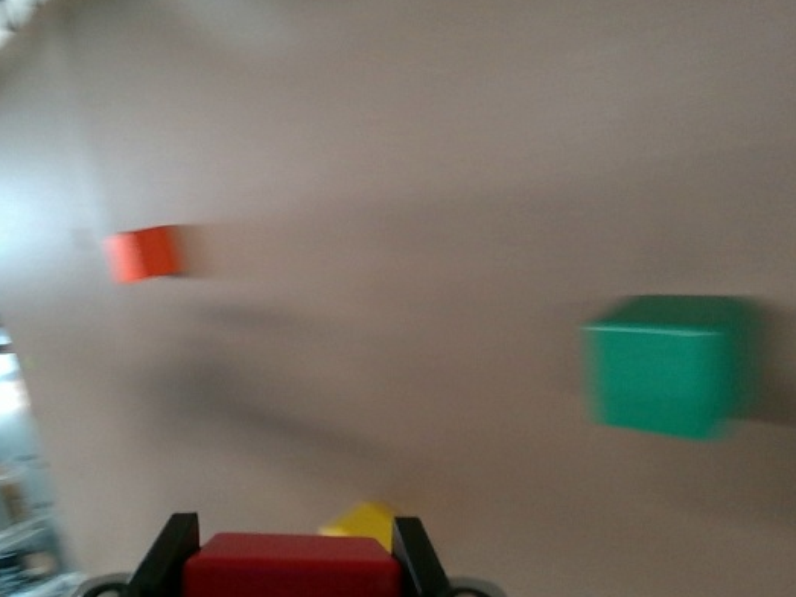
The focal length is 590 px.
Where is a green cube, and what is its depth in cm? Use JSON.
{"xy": [668, 357], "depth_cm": 23.4}
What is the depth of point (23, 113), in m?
0.834
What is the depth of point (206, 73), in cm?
49.1
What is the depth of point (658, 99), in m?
0.256
